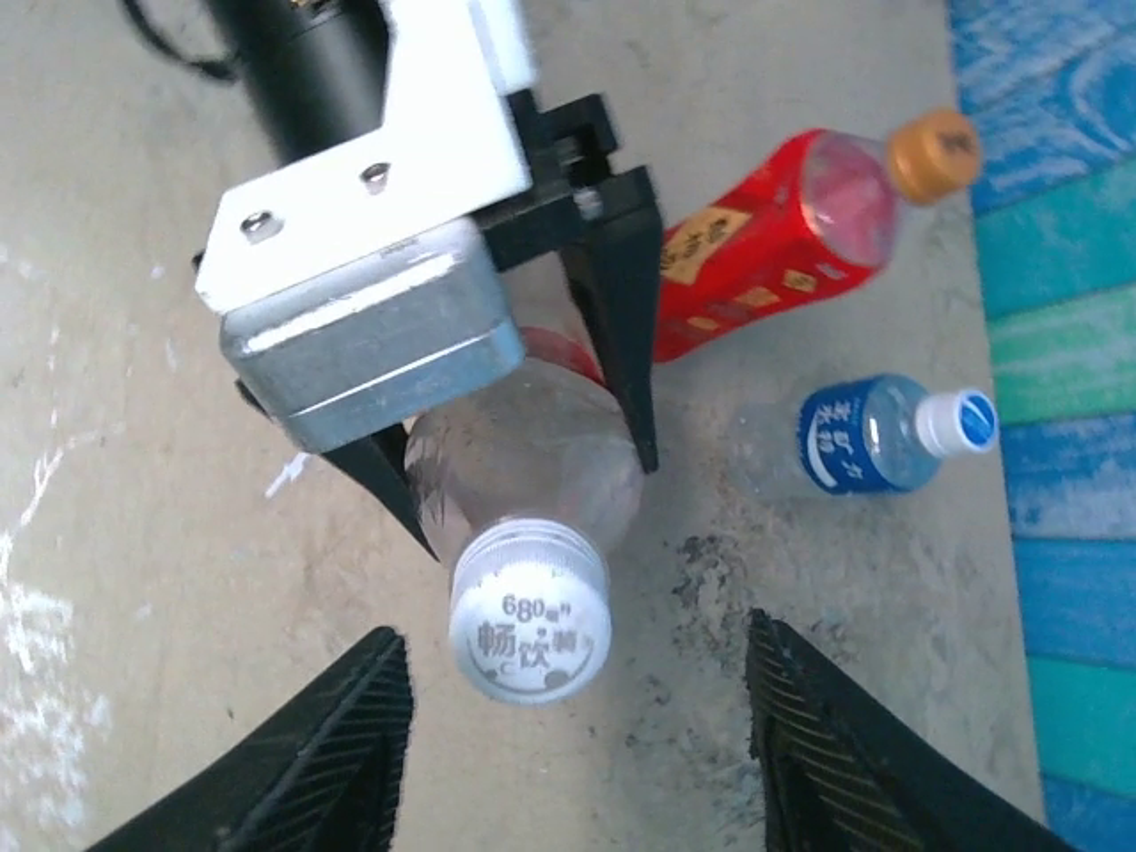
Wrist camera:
Question: Was the camera aimed too far left to have the blue-label bottle at <867, 433> centred?
Answer: Yes.

Question: Put a dot at the midpoint of the white cap at <528, 613> and the red-and-yellow bottle at <755, 249>: is the red-and-yellow bottle at <755, 249> to the dot's left or right?
Answer: Right.

Question: If the blue-label bottle at <867, 433> were pushed sideways until it fit snugly against the white cap at <528, 613>, which way would it travel in the photo, left or right?
Answer: Left.

Question: Sweeping a sheet leftward across the whole view, which ends up covered last: the red-and-yellow bottle at <755, 249> or the orange cap at <932, 157>?
Answer: The red-and-yellow bottle.

Question: Using screen coordinates where y increases downward, is the dy needed to move a cursor from the orange cap at <932, 157> to the white cap at <528, 613> positive or negative?
Answer: Positive.

Question: Is the claim 'the blue-label bottle at <867, 433> is nearer the camera than the white cap at <528, 613>' false?
Answer: Yes.

